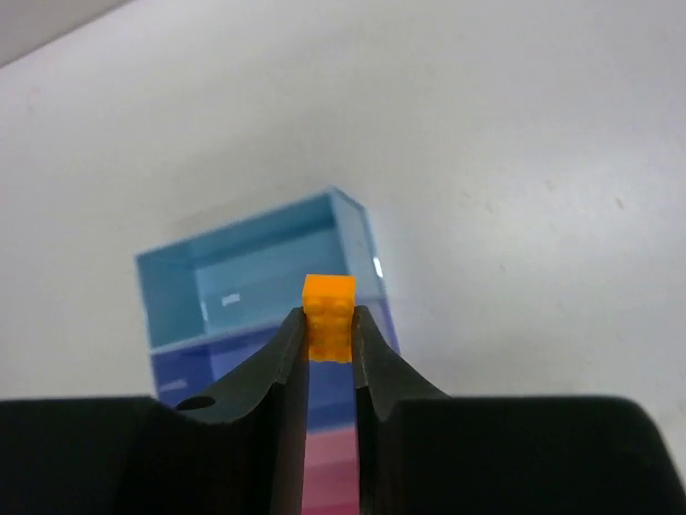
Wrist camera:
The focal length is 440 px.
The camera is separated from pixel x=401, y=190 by 33.9 centimetres.
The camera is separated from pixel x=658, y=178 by 28.4 centimetres.
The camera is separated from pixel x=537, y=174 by 30.8 centimetres.
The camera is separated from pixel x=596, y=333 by 28.9 centimetres.
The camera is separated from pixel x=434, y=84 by 33.6 centimetres.
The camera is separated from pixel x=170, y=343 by 31.2 centimetres.
